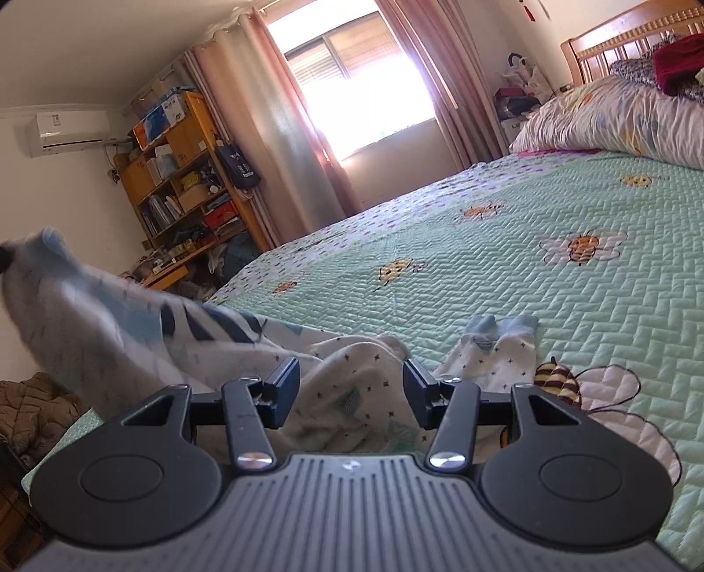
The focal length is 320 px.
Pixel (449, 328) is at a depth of 37 centimeters.
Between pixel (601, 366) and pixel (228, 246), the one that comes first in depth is pixel (601, 366).
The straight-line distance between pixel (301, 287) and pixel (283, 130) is 198 centimeters.
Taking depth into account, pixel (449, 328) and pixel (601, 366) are 19 centimeters apart.
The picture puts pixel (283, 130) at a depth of 234 centimeters.
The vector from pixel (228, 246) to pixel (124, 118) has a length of 185 centimeters.
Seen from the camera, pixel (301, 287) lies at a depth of 85 centimeters.
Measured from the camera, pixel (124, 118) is 233 centimeters away.
